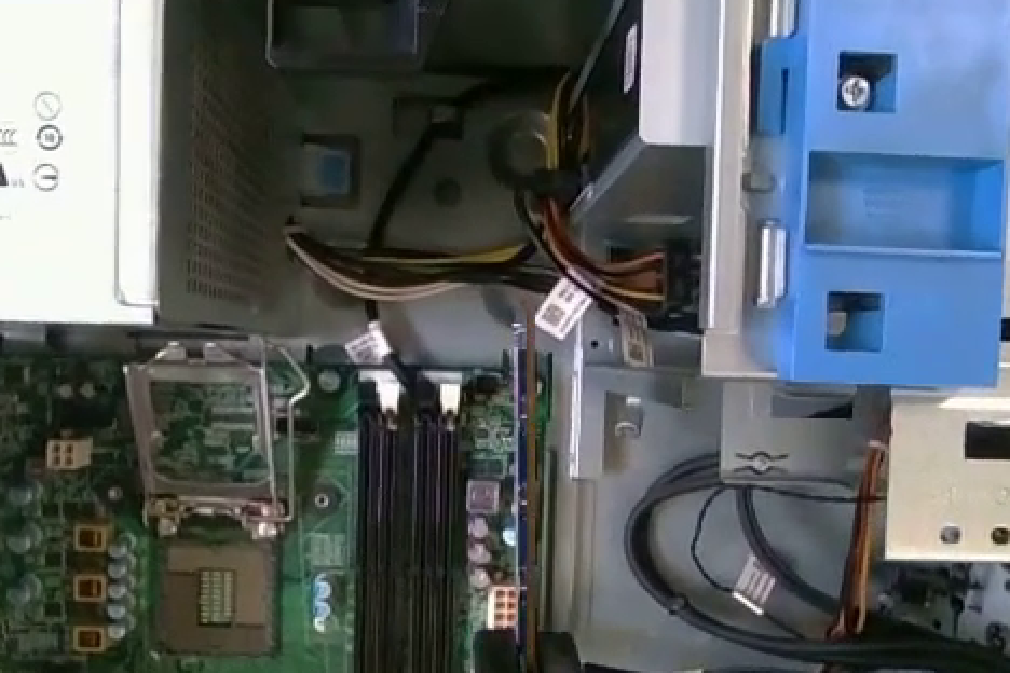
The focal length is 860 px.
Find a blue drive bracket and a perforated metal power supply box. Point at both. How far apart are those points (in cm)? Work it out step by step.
Blue drive bracket: at (885, 98), depth ≈ 15.5 cm
Perforated metal power supply box: at (31, 115), depth ≈ 16.1 cm
Offset across the image ≈ 16.0 cm
Depth offset = 16.1 − 15.5 = 0.6 cm
Distance = √(offset across the image² + depth offset²) = √(16.0² + 0.6²) = 16.0 cm
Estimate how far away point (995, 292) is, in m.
0.15
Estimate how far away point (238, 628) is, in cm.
30.8
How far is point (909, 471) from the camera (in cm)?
16.5
